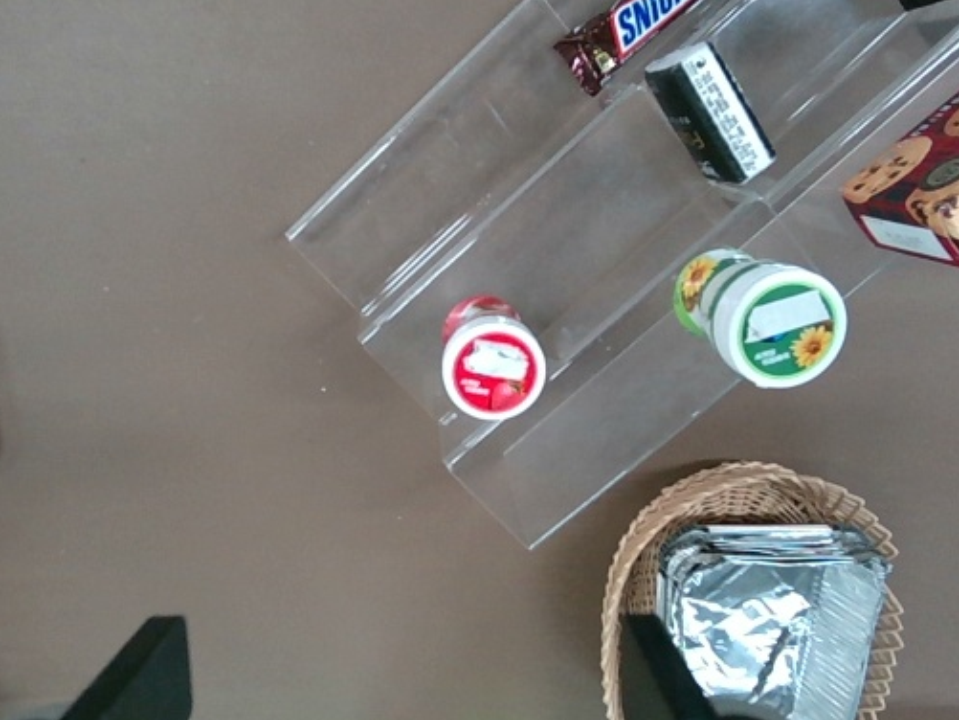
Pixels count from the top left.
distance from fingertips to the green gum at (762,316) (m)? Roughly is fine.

0.24

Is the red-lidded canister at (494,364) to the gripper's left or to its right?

right

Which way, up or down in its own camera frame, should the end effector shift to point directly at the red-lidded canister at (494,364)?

up

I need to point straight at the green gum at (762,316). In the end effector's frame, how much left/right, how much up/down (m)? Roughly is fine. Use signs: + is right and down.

[0.14, -0.05]

